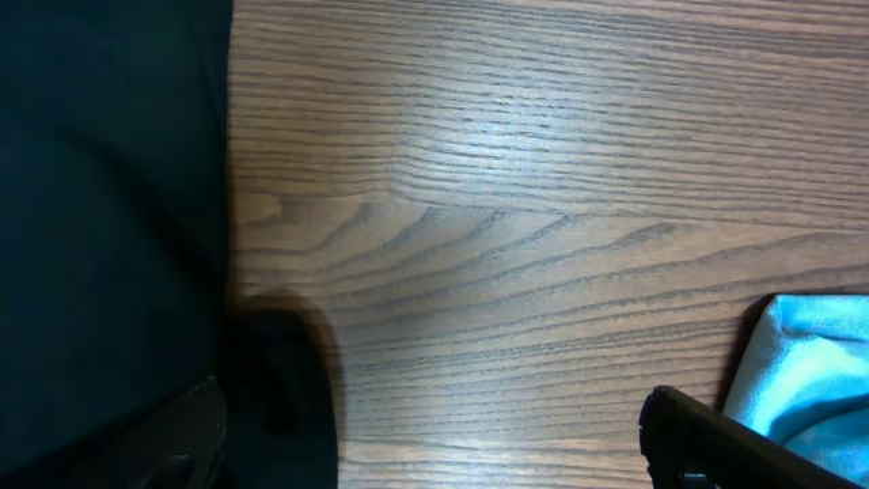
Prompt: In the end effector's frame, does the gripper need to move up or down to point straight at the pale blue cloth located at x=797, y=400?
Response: Down

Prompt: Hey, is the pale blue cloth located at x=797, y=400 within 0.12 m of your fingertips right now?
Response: Nope

